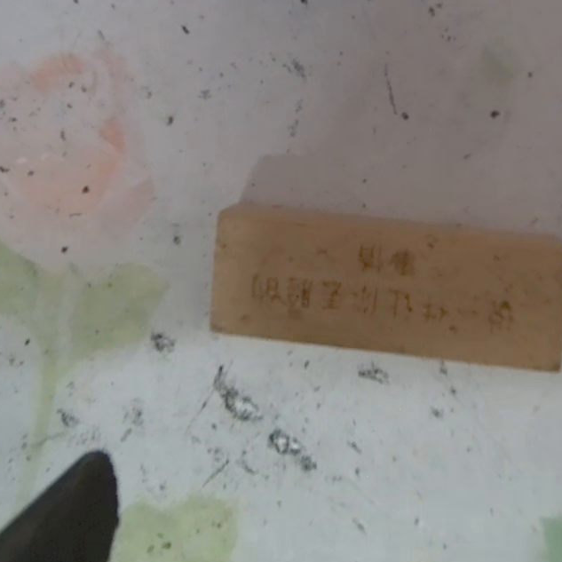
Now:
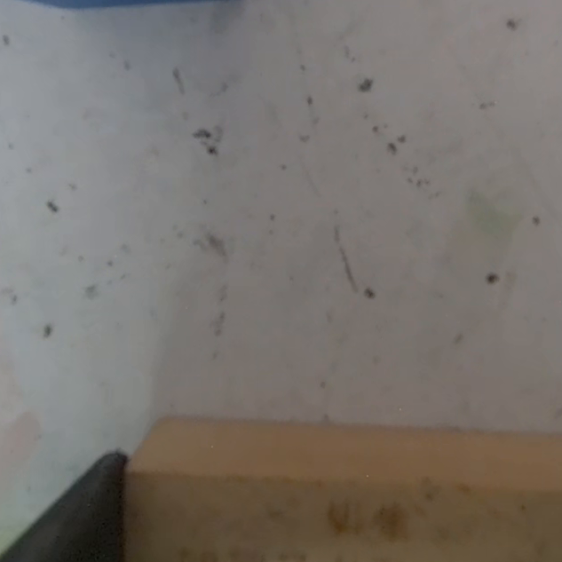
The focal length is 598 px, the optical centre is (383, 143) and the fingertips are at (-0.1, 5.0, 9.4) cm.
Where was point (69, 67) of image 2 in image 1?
out of view
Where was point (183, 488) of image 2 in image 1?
[258, 229]
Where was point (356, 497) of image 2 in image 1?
[380, 243]
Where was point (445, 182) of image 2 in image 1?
[467, 39]
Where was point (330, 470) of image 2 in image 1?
[364, 225]
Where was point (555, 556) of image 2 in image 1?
[518, 295]
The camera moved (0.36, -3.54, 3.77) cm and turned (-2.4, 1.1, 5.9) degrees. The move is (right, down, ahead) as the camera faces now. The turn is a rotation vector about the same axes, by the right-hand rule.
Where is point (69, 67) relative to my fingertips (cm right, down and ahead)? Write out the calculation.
In image 1: out of view, so can't triangulate
Depth by eye ≈ 9.8 cm
Right of the camera = (x - centre x) × depth / focal length = (69 - 383) × 9.8 / 598 = -5.1 cm
Down from the camera = (y - centre y) × depth / focal length = (67 - 143) × 9.8 / 598 = -1.2 cm
From the fingertips = (right, down, depth) - fingertips = (-5.1, -1.2, 9.8) - (-0.1, 5.0, 9.4) = (-5.0, -6.2, 0.4) cm
Between the fingers? no
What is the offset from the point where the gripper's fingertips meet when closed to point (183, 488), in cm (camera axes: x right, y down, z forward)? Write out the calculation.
In image 1: (258, 229)
Lens distortion: small
Without the rotation = (258, 229) rotated by (2.4, -1.1, -5.9) degrees = (255, 217)
Parallax in y = 217 - 488 = -271 px
Pixels from centre = 217 - 143 = 74 px
Depth = (focal length × move down - pixels from centre × move ahead) / parallax = (598 × (-3.54) - 74 × 3.77) / (-271) = (-2116.92 - 278.98) / (-271) = -2395.9 / (-271) = 8.8 cm
Right of the camera ≈ -3.0 cm
Down from the camera ≈ 4.8 cm
From the fingertips = (right, down, depth) - fingertips = (-3.0, 4.8, 8.8) - (-0.1, 5.0, 9.4) = (-2.9, -0.2, -0.6) cm
Between the fingers? maybe
